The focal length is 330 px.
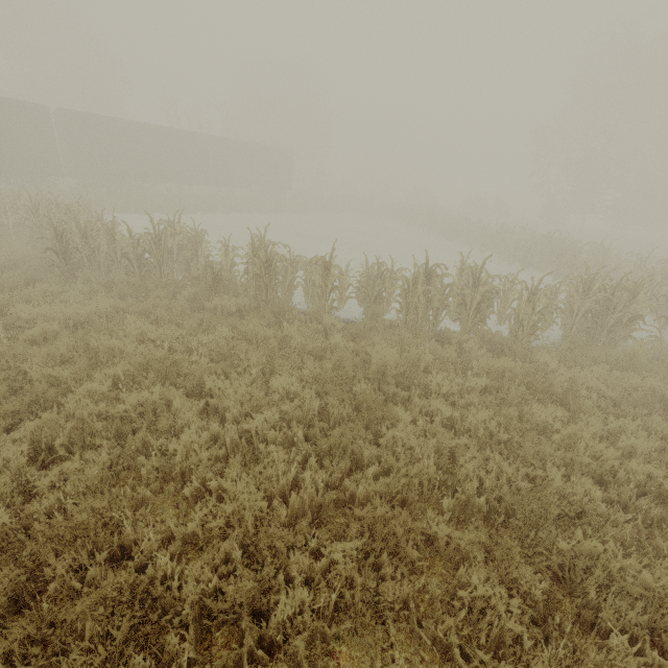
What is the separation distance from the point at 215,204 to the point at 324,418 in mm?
26132

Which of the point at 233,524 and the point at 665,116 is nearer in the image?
the point at 233,524

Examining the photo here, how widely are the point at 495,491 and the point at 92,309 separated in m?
7.46

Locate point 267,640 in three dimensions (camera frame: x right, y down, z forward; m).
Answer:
(-0.49, 2.26, 2.46)

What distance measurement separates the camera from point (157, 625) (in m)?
2.27

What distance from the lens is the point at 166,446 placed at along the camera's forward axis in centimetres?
409

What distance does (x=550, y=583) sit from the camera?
3.01 metres

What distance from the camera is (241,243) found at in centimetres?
1895

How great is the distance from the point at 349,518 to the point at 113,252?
8.56 metres

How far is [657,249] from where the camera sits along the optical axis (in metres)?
27.7

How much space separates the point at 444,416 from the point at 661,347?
640cm

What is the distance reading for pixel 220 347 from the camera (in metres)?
5.65

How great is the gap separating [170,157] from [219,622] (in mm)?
29757

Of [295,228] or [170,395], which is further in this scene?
[295,228]

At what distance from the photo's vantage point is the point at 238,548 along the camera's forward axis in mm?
2975

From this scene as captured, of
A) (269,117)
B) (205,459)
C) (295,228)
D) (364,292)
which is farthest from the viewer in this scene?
(269,117)

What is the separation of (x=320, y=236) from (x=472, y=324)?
17.3m

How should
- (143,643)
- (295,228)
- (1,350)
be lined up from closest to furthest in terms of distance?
1. (143,643)
2. (1,350)
3. (295,228)

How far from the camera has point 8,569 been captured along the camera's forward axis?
8.44 ft

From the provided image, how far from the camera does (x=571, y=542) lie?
9.71ft

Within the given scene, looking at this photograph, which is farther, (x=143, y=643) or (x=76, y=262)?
(x=76, y=262)
